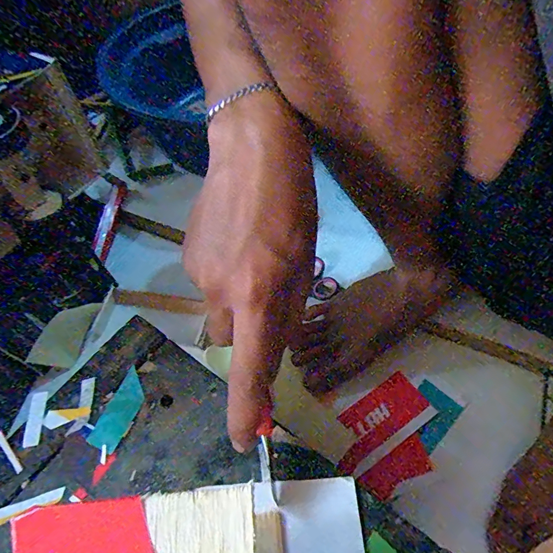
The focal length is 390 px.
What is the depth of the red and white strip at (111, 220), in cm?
57.0
